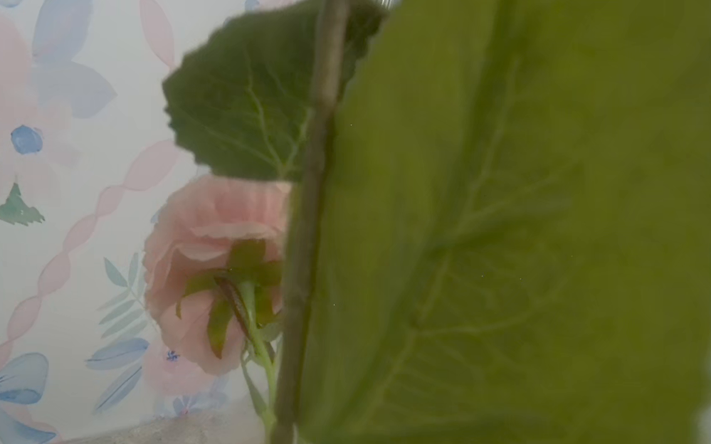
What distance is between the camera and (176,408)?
663 millimetres

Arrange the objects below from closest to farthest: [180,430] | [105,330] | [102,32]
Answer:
[102,32] < [105,330] < [180,430]

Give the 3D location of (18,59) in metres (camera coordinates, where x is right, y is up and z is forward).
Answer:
(-0.326, 0.147, 0.432)

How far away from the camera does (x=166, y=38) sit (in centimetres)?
55.6

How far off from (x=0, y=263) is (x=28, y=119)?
0.142m

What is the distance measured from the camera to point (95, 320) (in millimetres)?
537

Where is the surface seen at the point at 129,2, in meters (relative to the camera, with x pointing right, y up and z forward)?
(-0.247, 0.220, 0.514)

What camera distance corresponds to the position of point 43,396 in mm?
496

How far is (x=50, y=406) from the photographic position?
504 mm

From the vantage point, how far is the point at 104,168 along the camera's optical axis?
1.704 feet

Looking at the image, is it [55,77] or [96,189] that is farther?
[96,189]

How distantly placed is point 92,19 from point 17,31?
7.7cm

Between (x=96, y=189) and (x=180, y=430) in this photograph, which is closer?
(x=96, y=189)

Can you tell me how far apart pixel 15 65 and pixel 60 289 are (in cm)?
22.4

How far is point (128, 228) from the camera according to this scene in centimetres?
55.4

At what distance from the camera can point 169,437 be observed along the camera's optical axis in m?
0.584

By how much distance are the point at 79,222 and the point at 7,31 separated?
0.186m

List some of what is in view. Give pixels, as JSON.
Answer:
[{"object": "pink ruffled flower", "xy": [214, 270]}, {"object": "big green leaf", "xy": [517, 241]}]
